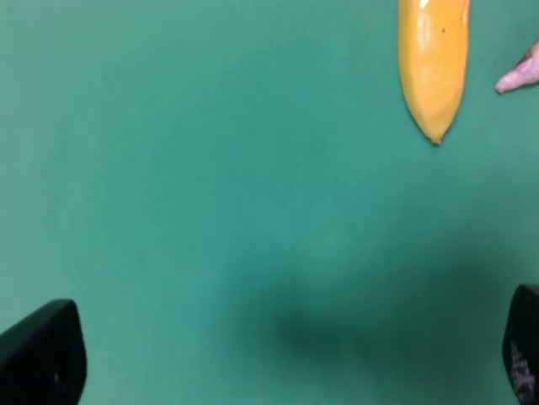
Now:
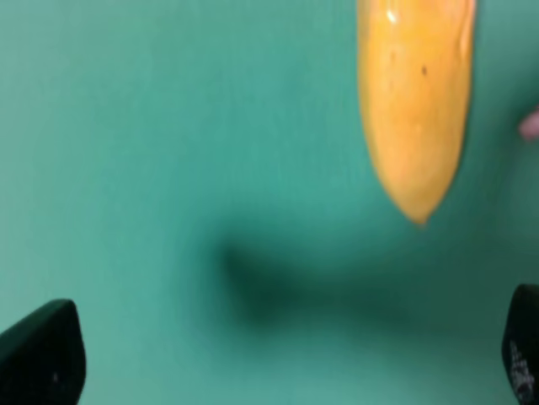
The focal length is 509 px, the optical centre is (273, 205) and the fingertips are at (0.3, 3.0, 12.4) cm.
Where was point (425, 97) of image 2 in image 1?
[445, 47]
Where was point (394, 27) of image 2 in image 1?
[425, 5]
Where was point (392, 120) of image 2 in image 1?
[424, 62]
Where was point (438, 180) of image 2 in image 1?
[451, 106]
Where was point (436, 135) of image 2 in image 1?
[451, 72]
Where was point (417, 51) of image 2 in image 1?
[439, 18]
